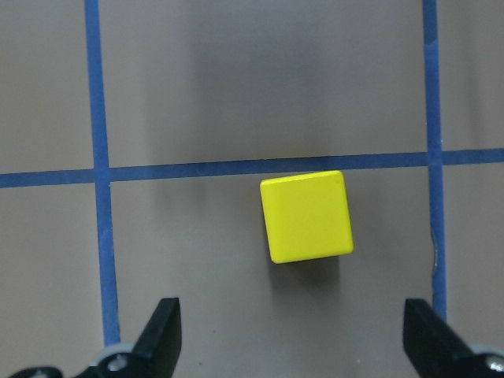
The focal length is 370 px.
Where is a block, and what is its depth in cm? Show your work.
Position in the image: (305, 206)
Endpoints: (300, 175), (312, 258)
Span in the image = √((312 - 300)² + (258 - 175)²) = 84 px
True span ≈ 5.1 cm
Depth = focal length × true span / span in the image = 370 × 5.1 / 84 = 22.5 cm
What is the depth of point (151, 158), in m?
0.270
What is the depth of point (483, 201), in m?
0.268
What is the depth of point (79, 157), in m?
0.271
